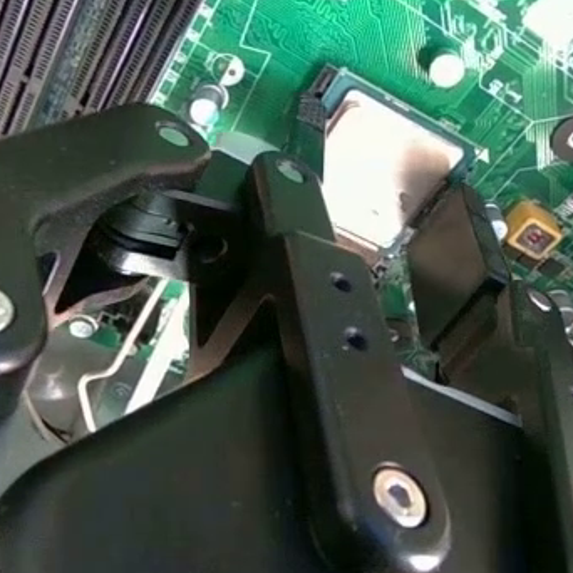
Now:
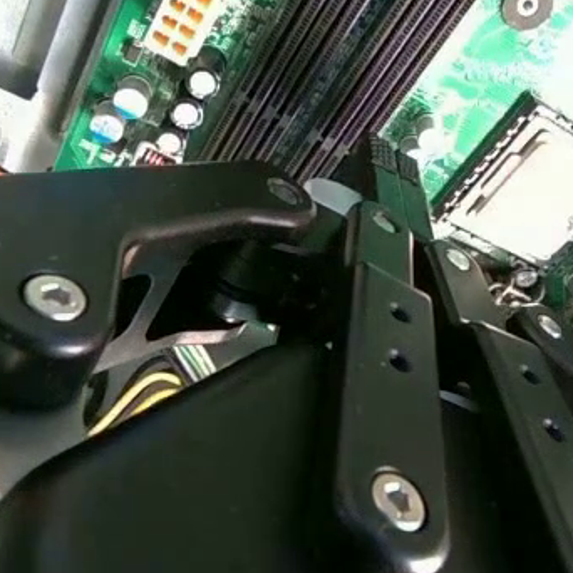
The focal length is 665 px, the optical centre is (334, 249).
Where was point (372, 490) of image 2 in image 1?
on the gripper
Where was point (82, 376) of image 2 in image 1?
on the gripper
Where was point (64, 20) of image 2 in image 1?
out of view
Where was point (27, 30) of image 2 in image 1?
out of view
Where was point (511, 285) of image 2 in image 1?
hidden
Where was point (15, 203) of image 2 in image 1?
on the gripper
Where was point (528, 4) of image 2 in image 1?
out of view
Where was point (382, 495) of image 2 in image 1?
on the gripper
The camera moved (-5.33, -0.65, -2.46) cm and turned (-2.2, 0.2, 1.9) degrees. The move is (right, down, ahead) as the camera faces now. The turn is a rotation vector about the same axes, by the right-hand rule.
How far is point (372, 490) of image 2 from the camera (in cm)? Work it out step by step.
Match in image 1: it moves with the camera, so can't triangulate
Depth ≈ 6.4 cm
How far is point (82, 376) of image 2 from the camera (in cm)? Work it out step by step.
Match in image 1: it moves with the camera, so can't triangulate
Depth ≈ 7.1 cm
